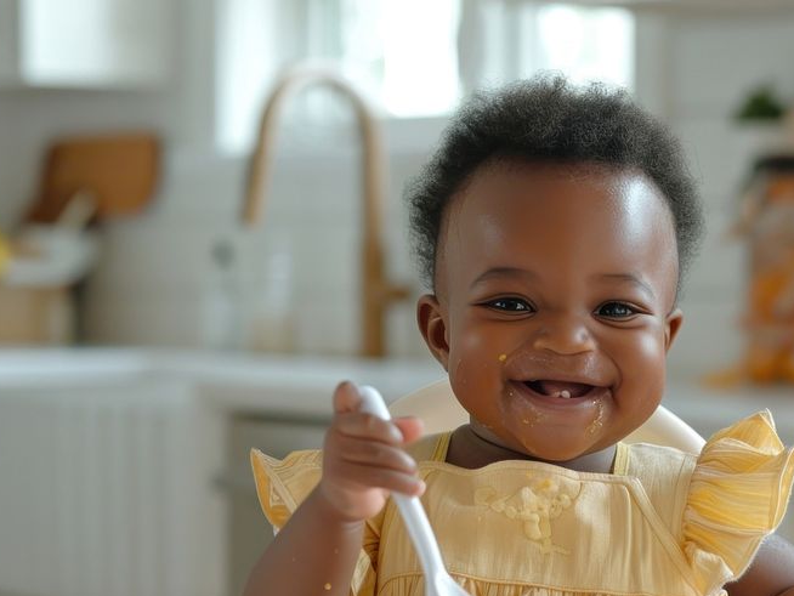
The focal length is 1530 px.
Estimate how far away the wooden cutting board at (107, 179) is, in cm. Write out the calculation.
Edges: (38, 185), (161, 175)
True size ≈ 27.8 cm
Size in the image = √((161 - 38)² + (185 - 175)²) = 123 px
Depth = focal length × true size / size in the image = 1530 × 27.8 / 123 = 345.8 cm
